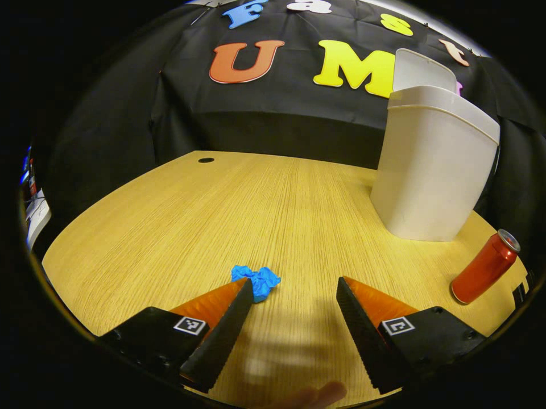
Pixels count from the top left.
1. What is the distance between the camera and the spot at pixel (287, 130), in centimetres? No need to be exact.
60 cm
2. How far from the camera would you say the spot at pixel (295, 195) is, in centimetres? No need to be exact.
36 cm
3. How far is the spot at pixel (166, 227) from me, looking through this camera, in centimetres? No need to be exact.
24 cm
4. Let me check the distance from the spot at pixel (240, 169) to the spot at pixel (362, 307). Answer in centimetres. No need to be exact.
46 cm
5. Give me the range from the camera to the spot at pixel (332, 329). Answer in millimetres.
117 mm
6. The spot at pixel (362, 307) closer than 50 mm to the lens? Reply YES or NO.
NO
